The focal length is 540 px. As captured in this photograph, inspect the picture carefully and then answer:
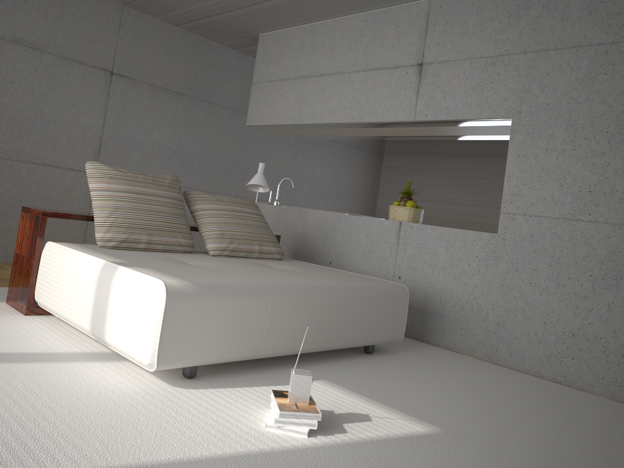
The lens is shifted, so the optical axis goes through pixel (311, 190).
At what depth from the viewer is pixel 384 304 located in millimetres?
3885

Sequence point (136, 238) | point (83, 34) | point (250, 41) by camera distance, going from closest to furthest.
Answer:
point (136, 238) < point (83, 34) < point (250, 41)

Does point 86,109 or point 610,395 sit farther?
point 86,109

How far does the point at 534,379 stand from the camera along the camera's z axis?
12.8 feet

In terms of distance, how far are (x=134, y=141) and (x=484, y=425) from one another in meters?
5.31

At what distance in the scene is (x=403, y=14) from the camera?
17.4ft

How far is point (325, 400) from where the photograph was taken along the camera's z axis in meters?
2.81

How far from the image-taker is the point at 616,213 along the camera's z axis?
12.4ft

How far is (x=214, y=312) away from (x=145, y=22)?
16.4ft

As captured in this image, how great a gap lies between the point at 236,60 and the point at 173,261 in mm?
4793

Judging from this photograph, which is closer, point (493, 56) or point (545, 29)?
point (545, 29)

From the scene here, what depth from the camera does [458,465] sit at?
2229mm

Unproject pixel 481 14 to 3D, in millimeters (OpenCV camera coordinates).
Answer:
(1481, -1541, 4718)

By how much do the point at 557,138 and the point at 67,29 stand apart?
519cm

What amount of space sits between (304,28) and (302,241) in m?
2.49

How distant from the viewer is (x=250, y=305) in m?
2.98

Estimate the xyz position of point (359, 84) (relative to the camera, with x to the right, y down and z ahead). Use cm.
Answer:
(50, -110, 558)

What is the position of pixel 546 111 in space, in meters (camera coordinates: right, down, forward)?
(1.83, -0.62, 4.21)

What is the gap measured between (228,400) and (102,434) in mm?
688

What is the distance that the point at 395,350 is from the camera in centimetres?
419

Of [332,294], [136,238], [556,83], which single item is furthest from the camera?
[556,83]

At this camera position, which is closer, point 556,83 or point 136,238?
point 136,238

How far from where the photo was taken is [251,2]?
5.84m
